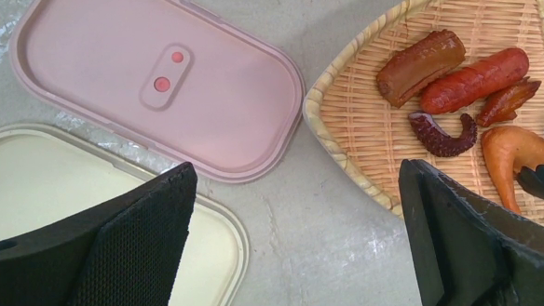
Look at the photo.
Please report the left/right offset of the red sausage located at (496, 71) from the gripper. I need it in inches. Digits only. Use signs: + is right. 5.4
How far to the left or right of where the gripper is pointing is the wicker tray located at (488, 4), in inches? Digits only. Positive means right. 5.4
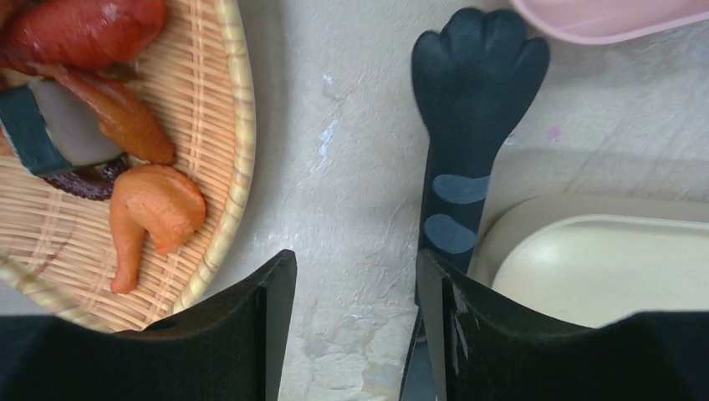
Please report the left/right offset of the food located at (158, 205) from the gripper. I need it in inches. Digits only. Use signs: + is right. -3.7
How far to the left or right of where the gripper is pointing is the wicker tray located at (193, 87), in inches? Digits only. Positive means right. -3.1
